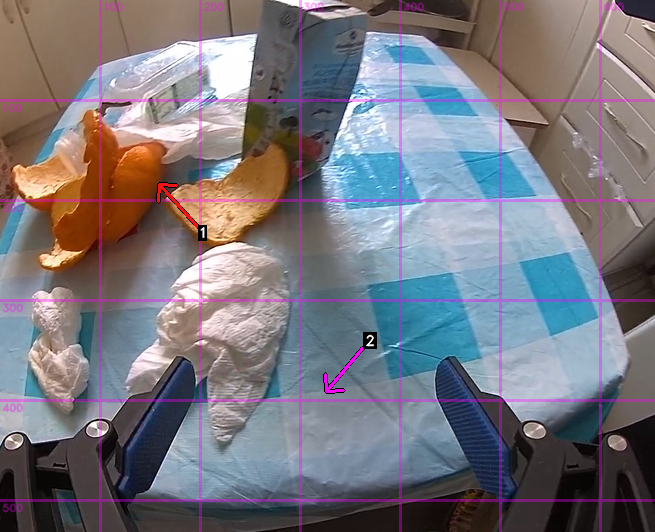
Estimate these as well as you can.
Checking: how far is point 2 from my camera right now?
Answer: 156 millimetres.
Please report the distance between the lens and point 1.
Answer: I'd say 201 millimetres.
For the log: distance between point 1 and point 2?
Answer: Roughly 170 millimetres in a straight line.
